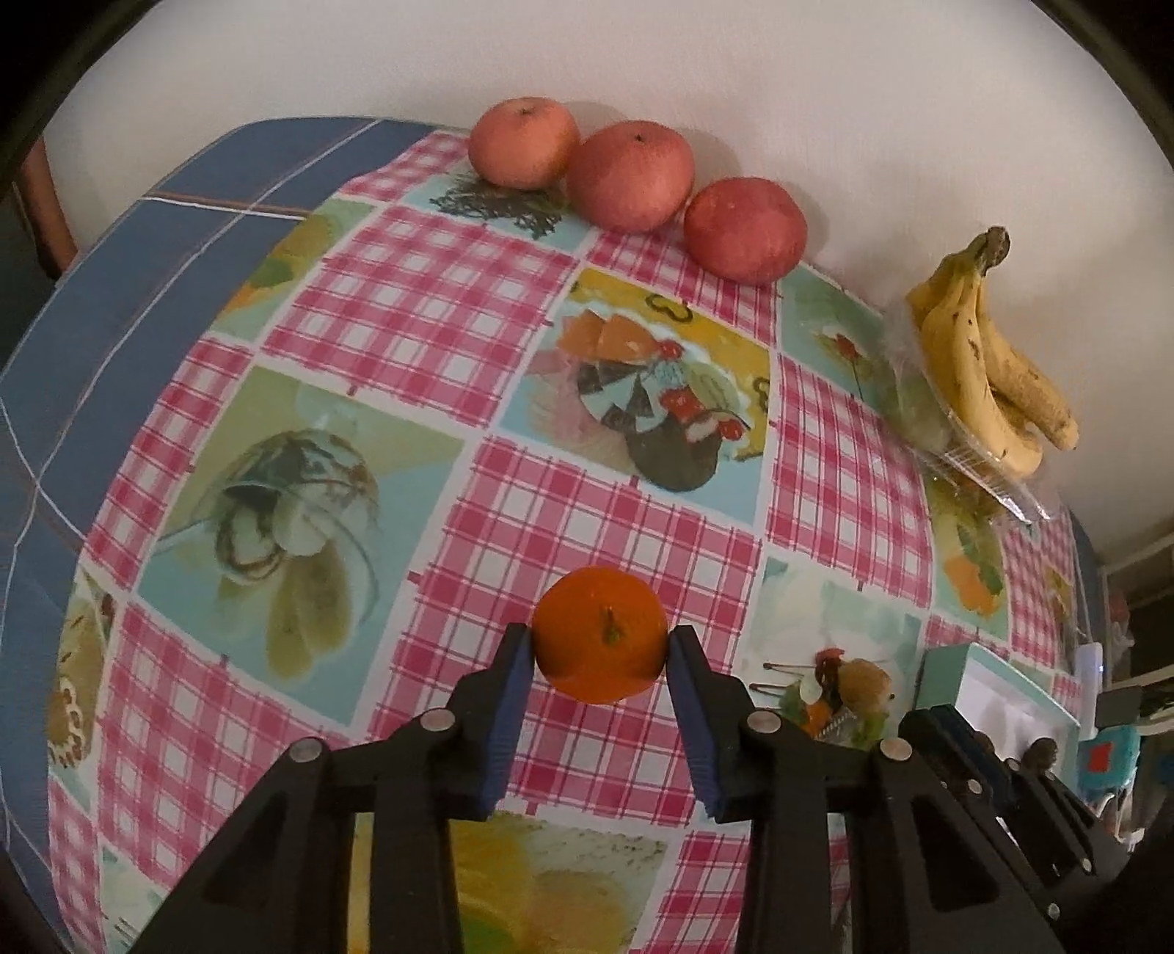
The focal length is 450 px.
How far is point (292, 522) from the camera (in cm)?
14.0
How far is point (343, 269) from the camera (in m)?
0.18
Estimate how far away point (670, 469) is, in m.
0.18
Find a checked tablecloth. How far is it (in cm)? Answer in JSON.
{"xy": [412, 315], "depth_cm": 17.8}
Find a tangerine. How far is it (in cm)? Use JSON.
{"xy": [600, 632], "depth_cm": 10.9}
